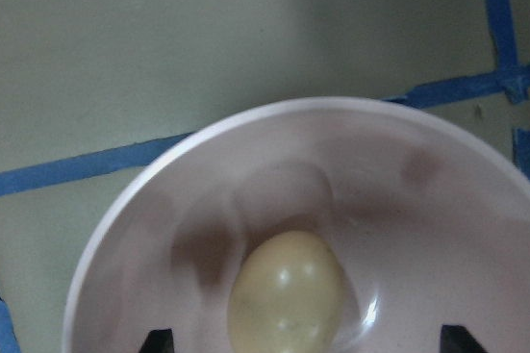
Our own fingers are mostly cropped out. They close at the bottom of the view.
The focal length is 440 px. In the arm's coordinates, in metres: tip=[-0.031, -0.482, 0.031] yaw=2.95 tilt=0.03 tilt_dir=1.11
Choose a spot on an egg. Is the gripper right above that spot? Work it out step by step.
Egg: at (287, 294)
Spot straight below the gripper: (303, 336)
Offset right in the image ~ -0.006 m
Offset up in the image ~ 0.015 m
Image right, in the arm's axes = (cos(yaw), sin(yaw)) = (cos(2.95), sin(2.95)) = (-0.982, 0.190)
Image up, in the arm's axes = (-sin(yaw), cos(yaw)) = (-0.190, -0.982)
Move = offset right * image right + offset up * image up = -0.006 * (-0.982, 0.190) + 0.015 * (-0.190, -0.982) = (0.003, -0.016) m
Goal = tip + move = (-0.031, -0.482) + (0.003, -0.016) = (-0.028, -0.498) m
Distance to move = sqrt(0.003**2 + (-0.016)**2) = 0.016 m
Lined up (within 0.02 m)? 0.016 < 0.02, so yes
